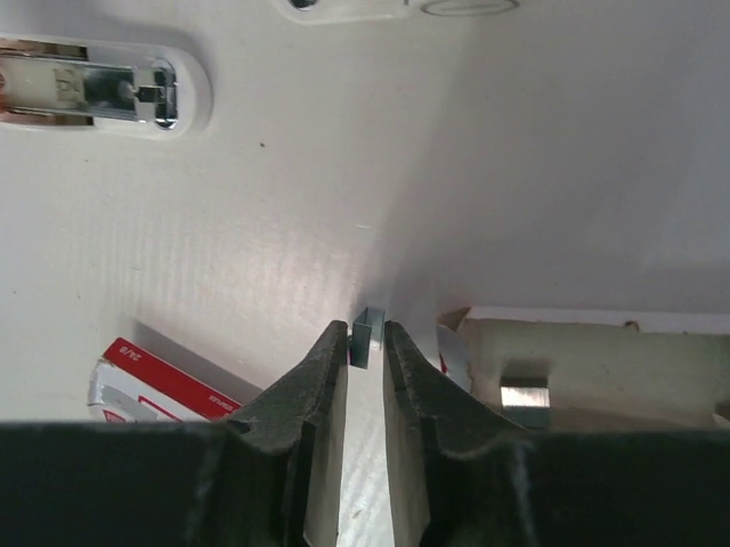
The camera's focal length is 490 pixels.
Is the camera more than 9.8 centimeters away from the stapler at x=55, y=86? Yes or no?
yes
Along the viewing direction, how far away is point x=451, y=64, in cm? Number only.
12.2
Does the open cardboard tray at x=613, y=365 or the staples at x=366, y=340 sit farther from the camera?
staples
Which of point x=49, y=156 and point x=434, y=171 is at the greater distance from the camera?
point x=49, y=156
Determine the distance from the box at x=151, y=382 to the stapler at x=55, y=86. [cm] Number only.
10.0
